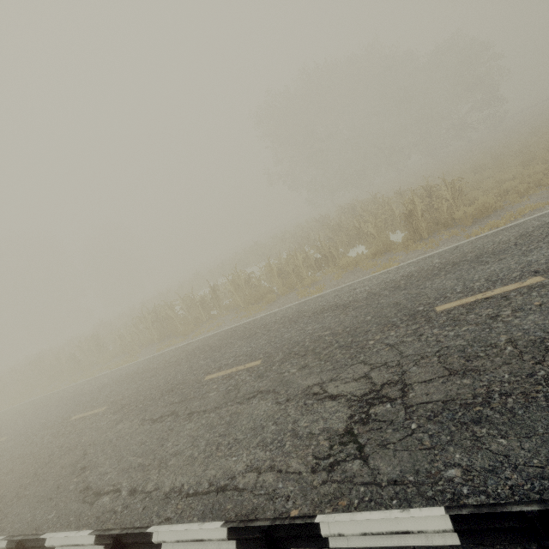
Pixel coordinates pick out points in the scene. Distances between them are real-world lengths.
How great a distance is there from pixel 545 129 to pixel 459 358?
2329 centimetres

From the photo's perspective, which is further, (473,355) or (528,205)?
(528,205)

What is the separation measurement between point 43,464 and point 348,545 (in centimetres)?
879

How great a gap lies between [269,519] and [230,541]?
64 cm

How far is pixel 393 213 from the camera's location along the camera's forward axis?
1309 centimetres

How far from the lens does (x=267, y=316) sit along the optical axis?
1016 cm

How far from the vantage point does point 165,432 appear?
5.92 m

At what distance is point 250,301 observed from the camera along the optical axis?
13305 millimetres

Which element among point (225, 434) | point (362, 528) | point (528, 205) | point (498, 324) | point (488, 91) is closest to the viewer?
point (362, 528)

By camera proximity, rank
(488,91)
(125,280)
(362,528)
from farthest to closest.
(125,280) > (488,91) > (362,528)

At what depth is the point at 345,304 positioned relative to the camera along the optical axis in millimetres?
7707

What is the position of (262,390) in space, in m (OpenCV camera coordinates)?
(-0.24, 2.40, 5.66)

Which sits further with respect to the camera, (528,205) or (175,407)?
(528,205)

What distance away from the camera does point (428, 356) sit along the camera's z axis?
4.41 metres

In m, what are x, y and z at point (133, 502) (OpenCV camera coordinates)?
(-2.35, 3.79, 4.57)

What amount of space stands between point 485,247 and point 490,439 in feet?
18.7

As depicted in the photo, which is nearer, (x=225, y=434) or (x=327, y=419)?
(x=327, y=419)

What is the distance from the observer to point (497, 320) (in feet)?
14.5

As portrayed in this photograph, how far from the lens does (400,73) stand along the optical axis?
32.3m

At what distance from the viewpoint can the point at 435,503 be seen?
2.70 metres
